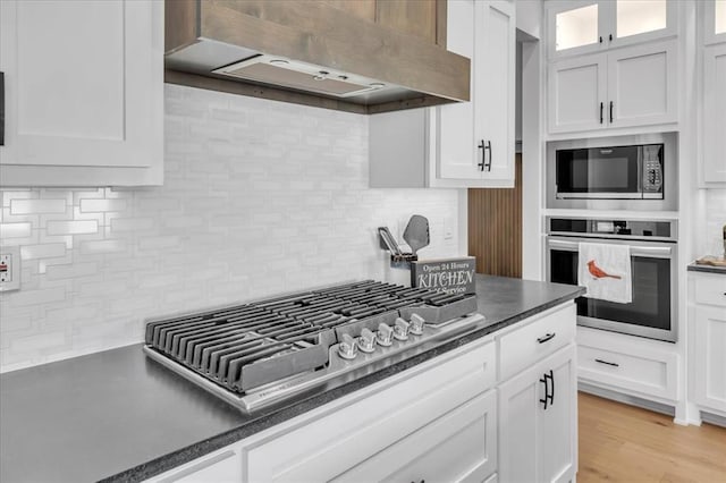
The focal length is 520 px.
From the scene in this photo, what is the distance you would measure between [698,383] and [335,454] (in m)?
2.72

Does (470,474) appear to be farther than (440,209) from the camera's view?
No

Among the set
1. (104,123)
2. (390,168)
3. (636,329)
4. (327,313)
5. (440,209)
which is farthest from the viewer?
(636,329)

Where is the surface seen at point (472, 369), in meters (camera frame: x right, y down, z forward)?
(0.35, 0.41, 1.69)

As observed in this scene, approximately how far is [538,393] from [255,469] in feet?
4.53

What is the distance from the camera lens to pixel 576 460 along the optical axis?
2.44 meters

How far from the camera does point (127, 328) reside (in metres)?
1.54

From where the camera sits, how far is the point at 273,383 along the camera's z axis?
3.72 feet

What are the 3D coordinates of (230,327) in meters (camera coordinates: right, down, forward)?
(-0.37, 0.24, 1.45)

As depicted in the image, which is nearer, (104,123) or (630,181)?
(104,123)

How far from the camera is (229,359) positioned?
3.80 ft

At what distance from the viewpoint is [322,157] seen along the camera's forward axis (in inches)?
83.6

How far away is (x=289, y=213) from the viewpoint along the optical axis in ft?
6.54

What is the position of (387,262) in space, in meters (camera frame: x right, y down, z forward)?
(0.11, 0.10, 2.45)

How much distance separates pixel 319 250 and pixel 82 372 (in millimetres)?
1016

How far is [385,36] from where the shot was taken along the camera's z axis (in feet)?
5.15

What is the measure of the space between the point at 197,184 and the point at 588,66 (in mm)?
2717

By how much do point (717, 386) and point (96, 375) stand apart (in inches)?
125

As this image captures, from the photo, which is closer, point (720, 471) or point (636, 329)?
point (720, 471)

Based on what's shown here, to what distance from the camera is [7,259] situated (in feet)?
4.28

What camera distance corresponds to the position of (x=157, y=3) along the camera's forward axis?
3.97 feet

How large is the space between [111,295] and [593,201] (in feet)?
9.55

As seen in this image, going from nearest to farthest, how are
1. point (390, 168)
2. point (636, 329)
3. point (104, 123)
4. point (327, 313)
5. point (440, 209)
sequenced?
1. point (104, 123)
2. point (327, 313)
3. point (390, 168)
4. point (440, 209)
5. point (636, 329)
